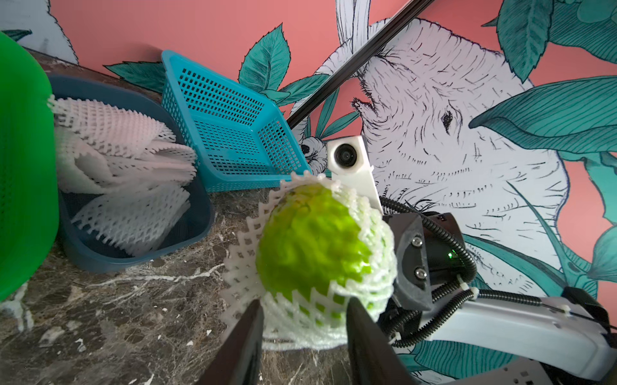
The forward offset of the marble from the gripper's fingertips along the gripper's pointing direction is 9cm.
